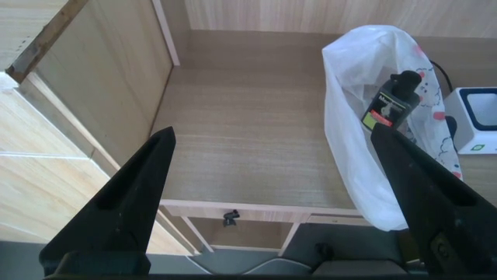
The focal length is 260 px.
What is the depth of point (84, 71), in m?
0.302
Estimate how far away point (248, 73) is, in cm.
57.5
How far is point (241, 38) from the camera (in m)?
0.644
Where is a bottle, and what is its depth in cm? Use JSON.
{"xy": [396, 100], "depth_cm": 41.2}
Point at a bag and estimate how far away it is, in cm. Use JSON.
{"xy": [377, 51], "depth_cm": 48.7}
